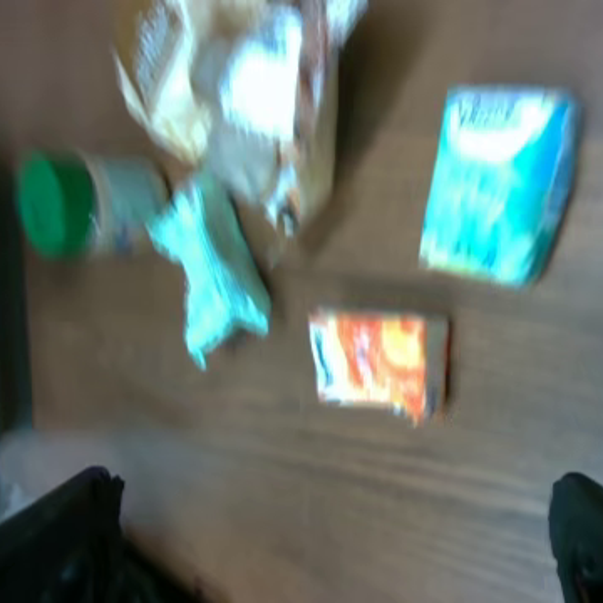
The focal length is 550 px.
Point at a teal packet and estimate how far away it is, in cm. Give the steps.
Pixel: (508, 139)
Endpoints: (484, 277), (518, 88)
Size in the image = √((518 - 484)² + (277 - 88)²) = 192 px
True size ≈ 7.7 cm
Distance = focal length × true size / size in the image = 550 × 7.7 / 192 = 22.1 cm
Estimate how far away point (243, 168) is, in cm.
29.4
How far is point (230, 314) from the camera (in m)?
0.33
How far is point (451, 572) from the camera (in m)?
0.29
